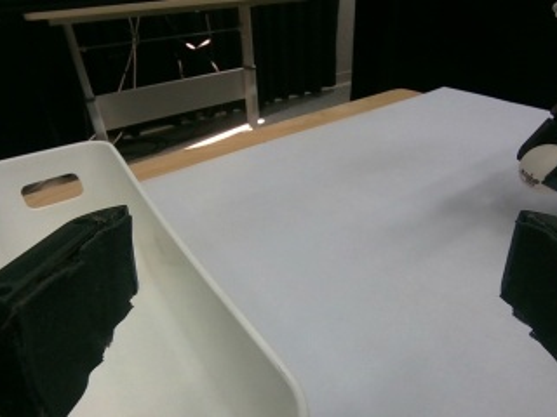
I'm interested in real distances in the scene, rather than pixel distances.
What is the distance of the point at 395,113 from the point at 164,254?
48.9 cm

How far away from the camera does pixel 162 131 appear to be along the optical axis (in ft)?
7.200

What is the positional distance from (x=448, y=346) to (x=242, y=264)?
16.0cm

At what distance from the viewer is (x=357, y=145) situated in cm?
50.1

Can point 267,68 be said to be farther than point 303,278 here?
Yes

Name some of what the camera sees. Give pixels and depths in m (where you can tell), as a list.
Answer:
- tray [44, 186]
- ball [542, 162]: 0.292 m

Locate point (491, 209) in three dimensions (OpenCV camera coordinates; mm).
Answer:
(206, 1, 361)

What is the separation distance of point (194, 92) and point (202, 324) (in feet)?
5.847

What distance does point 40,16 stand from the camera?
125.6cm

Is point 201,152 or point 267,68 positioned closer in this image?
point 201,152

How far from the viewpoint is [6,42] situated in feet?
5.018

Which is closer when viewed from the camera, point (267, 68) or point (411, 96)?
point (411, 96)

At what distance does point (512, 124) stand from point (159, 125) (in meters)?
1.957

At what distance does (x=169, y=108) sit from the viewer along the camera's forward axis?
5.931 feet

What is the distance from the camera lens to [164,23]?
1.930 meters

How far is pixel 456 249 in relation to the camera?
1.030 feet

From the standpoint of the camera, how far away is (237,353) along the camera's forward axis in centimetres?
15.7

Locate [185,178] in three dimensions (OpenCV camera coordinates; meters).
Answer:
(-0.109, -0.036, 0.444)
